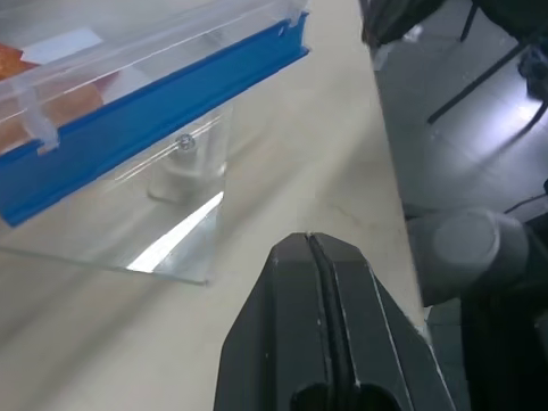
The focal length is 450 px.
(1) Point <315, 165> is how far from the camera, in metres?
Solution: 0.249 metres, roughly.
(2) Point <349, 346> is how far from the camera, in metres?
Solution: 0.063 metres, roughly.
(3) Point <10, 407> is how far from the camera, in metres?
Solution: 0.153 metres, roughly.
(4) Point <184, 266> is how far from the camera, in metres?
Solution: 0.198 metres, roughly.
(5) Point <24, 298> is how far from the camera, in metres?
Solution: 0.174 metres, roughly.
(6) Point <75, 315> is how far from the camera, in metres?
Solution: 0.176 metres, roughly.
